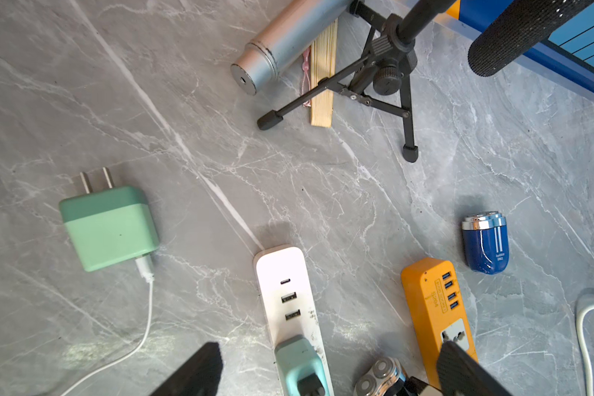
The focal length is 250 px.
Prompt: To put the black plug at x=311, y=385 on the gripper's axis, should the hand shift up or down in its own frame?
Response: down

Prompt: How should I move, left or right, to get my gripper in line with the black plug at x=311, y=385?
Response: left

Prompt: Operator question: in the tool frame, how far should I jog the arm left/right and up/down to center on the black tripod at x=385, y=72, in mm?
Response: right: 40 millimetres, up: 92 millimetres

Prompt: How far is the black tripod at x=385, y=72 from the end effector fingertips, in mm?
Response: 178 millimetres

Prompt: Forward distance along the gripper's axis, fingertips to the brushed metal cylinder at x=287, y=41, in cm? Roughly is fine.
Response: 18 centimetres

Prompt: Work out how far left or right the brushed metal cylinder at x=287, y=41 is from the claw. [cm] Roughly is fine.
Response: left: 4 centimetres

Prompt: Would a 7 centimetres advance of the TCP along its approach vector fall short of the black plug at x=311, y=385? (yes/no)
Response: no

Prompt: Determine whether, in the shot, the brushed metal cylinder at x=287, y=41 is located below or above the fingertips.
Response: above

